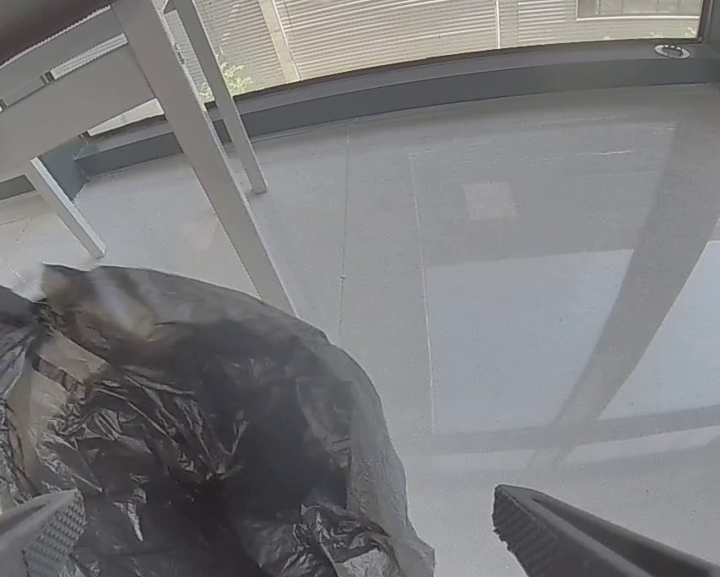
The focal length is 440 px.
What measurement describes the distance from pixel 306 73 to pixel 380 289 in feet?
1.767

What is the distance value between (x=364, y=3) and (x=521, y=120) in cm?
35.9

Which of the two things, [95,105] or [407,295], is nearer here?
[95,105]

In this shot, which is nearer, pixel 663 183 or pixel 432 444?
pixel 432 444

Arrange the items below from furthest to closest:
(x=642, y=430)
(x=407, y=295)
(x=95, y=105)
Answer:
(x=407, y=295) > (x=642, y=430) > (x=95, y=105)

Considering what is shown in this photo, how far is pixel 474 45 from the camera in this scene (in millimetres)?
798

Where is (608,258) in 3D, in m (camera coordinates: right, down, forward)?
(0.320, -0.036, 0.536)

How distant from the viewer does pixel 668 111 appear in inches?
27.40

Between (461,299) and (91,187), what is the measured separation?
873mm

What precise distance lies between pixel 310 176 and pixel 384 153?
13.6cm

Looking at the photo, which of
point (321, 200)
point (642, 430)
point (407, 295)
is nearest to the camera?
point (642, 430)

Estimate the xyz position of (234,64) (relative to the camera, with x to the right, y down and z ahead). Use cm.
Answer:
(-25.0, -46.9, 82.2)

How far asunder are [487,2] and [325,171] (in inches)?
17.75

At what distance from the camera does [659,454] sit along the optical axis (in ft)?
1.262

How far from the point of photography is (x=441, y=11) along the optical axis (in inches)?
29.40

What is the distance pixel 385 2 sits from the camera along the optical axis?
73.4 centimetres

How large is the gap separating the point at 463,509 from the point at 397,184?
482 mm

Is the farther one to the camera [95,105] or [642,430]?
[642,430]

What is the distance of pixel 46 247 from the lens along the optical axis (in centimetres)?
78.9

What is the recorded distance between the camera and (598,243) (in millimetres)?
553

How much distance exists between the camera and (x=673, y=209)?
562 millimetres

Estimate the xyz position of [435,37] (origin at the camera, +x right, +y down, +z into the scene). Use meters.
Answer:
(0.161, -0.484, 0.789)

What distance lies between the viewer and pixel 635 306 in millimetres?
489
